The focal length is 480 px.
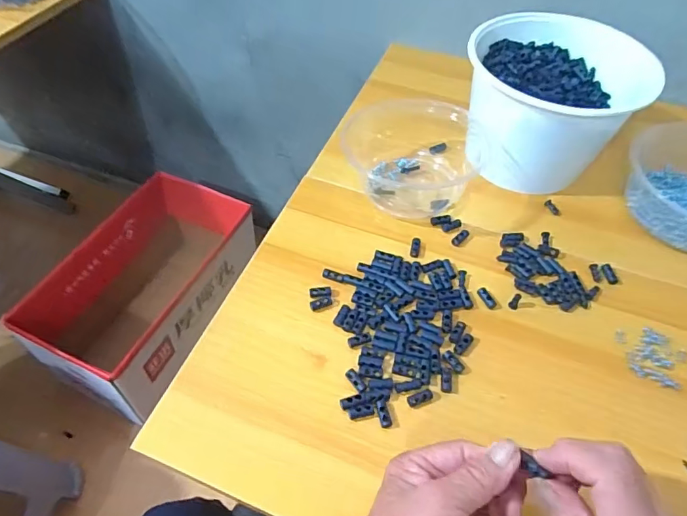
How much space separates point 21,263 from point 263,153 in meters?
0.726

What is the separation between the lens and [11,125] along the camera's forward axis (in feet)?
3.762

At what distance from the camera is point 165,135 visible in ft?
3.181

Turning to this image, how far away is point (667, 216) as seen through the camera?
44.0 cm

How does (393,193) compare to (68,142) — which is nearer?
(393,193)

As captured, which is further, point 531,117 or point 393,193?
point 393,193

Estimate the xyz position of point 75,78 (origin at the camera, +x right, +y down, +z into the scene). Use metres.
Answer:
(-0.557, -0.371, 0.970)

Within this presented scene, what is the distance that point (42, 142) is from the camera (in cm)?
115.8

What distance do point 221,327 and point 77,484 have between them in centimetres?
54.5

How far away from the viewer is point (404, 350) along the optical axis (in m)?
0.363

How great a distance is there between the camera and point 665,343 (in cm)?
37.7

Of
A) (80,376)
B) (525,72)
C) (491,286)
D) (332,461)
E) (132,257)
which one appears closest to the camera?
(332,461)

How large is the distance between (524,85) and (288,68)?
0.385m

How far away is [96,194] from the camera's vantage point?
1213 mm

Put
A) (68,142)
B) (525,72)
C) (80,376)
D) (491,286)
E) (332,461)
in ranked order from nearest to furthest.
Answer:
(332,461) → (491,286) → (525,72) → (80,376) → (68,142)

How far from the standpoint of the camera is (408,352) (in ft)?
1.190

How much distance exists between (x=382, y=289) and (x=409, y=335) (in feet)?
0.152

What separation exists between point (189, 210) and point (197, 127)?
16.1 cm

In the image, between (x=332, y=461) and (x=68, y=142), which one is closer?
(x=332, y=461)

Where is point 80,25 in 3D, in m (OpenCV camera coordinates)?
(-0.473, -0.417, 0.844)

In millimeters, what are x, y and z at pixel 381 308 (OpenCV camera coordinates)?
(30, 41, 385)

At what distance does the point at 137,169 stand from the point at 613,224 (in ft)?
3.424

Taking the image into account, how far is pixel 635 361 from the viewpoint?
0.370 meters
